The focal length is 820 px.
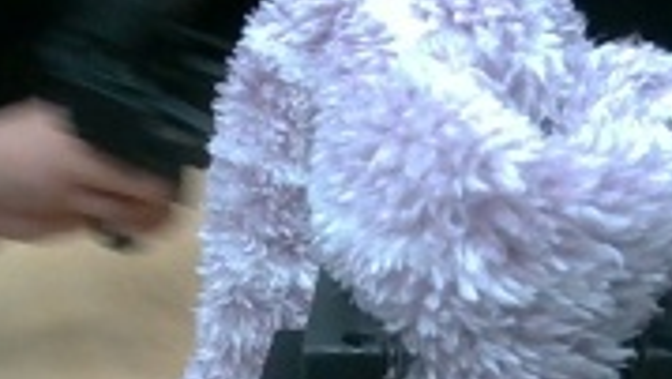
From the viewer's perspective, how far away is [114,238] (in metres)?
0.415

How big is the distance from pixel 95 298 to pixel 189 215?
9.7 cm

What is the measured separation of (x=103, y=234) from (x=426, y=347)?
0.357m

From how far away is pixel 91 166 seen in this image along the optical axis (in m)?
0.376

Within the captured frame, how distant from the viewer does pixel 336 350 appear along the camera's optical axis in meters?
0.077

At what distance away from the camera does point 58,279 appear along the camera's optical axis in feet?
1.723

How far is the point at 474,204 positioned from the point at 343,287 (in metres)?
0.018

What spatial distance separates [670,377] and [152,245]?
50.2 centimetres

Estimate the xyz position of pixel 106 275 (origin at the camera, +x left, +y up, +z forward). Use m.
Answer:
(0.144, -0.055, 0.525)

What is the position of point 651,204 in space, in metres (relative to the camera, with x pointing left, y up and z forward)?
(-0.031, -0.001, 0.077)

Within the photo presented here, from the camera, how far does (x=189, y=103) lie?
38.0 centimetres

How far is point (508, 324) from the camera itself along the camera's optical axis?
0.254 feet

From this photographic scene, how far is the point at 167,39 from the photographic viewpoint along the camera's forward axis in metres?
0.380

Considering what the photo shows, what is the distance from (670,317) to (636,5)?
1.682m

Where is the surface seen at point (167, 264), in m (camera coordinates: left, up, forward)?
(0.107, -0.049, 0.532)

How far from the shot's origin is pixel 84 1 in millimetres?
349

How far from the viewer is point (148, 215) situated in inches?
15.81
